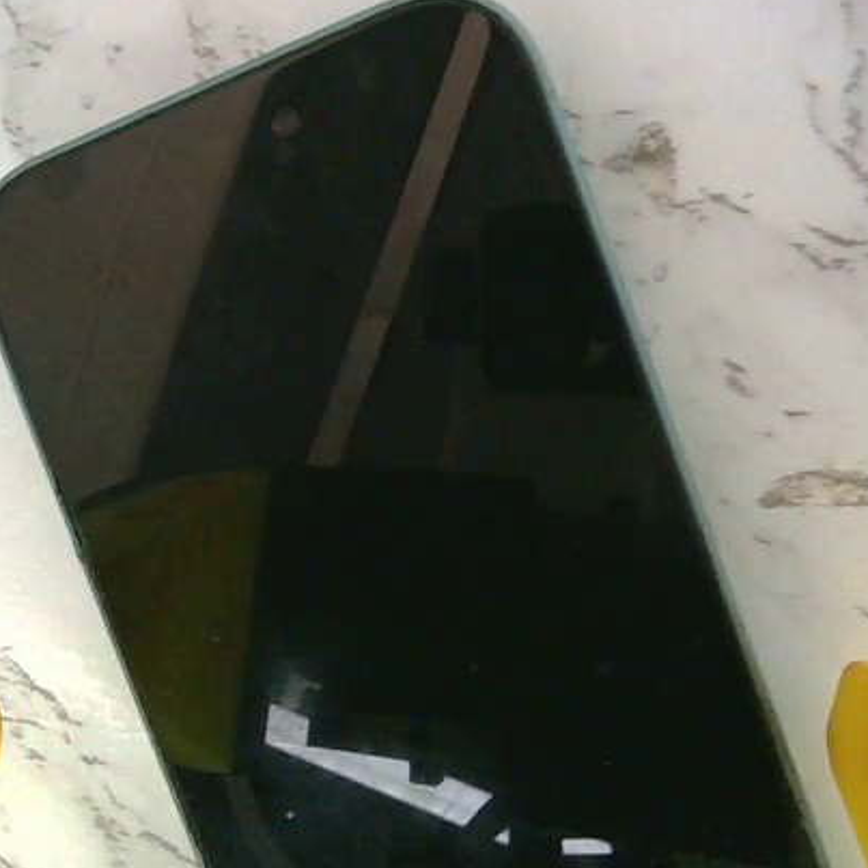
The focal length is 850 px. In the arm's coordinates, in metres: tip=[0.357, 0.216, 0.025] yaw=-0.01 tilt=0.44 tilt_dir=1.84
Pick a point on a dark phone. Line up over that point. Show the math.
Dark phone: at (410, 436)
Going straight down, the gripper lands at: (421, 680)
Error right in the image ~ -0.001 m
Error up in the image ~ 0.029 m
Image right, in the arm's axes = (cos(yaw), sin(yaw)) = (cos(-0.01), sin(-0.01)) = (1.000, -0.010)
Image up, in the arm's axes = (-sin(yaw), cos(yaw)) = (0.010, 1.000)
Move = error right * image right + error up * image up = -0.001 * (1.000, -0.010) + 0.029 * (0.010, 1.000) = (-0.001, 0.029) m
New position = tip + move = (0.357, 0.216) + (-0.001, 0.029) = (0.356, 0.245) m
Distance to move = sqrt((-0.001)**2 + 0.029**2) = 0.029 m
Lined up already (within 0.02 m)? 0.029 >= 0.02, so no
